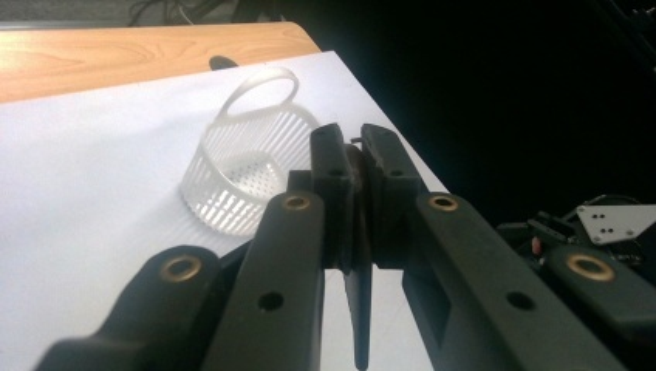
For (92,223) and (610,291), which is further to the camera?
(92,223)

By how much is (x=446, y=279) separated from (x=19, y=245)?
0.990 feet

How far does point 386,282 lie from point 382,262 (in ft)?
1.17

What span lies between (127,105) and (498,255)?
0.38 m

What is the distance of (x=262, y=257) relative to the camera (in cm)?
6.4

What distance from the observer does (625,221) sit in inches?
14.69

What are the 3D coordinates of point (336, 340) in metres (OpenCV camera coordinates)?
(0.009, 0.161, 0.346)

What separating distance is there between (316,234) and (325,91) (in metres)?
0.52

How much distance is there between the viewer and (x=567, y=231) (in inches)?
17.29

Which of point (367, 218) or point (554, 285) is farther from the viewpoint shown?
point (367, 218)

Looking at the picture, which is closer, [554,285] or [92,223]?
[554,285]

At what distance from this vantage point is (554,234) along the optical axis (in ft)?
1.46

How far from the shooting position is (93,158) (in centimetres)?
29.9

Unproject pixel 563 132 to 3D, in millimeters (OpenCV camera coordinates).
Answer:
(690, -157, 976)

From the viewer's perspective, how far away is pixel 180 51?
0.45 metres

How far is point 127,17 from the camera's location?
1259mm

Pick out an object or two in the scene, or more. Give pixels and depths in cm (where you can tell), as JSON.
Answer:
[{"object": "comb", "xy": [358, 308]}, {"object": "basket", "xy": [239, 169], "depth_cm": 38.1}]

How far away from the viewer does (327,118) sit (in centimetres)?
53.4
